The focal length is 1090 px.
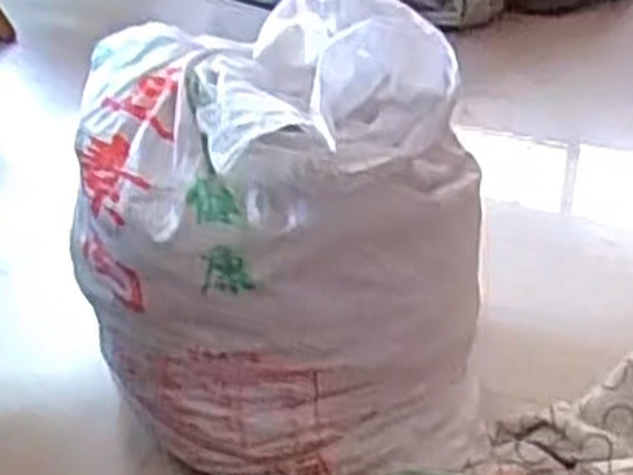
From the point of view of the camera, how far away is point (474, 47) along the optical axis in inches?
85.64

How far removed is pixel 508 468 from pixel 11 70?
1.36 metres

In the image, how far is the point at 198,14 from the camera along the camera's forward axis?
2.27m

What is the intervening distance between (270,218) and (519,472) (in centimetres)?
33.5

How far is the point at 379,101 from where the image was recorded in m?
0.86

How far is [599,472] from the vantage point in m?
0.91

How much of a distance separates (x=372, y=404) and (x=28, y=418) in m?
0.44

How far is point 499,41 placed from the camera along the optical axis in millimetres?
2161

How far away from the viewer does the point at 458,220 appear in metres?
0.92

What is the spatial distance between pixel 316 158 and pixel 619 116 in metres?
1.55

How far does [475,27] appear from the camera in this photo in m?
2.13

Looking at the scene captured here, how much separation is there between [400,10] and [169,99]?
0.21 m

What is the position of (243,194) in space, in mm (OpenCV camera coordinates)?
(-53, -32, 801)

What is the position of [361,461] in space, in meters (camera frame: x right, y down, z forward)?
(0.039, 0.197, 0.946)

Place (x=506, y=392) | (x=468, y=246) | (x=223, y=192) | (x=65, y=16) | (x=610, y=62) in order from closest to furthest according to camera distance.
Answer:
(x=223, y=192) < (x=468, y=246) < (x=506, y=392) < (x=65, y=16) < (x=610, y=62)

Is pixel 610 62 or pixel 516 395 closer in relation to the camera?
pixel 516 395

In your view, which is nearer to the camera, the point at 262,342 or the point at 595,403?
the point at 262,342

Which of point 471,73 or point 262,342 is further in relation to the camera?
point 471,73

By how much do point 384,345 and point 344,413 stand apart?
0.07m

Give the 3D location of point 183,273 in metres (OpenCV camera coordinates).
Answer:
(-0.103, 0.028, 0.847)

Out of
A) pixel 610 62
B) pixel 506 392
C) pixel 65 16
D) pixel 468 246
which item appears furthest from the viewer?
pixel 610 62

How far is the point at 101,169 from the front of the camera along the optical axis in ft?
2.96

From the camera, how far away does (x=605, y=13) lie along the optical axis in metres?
2.23
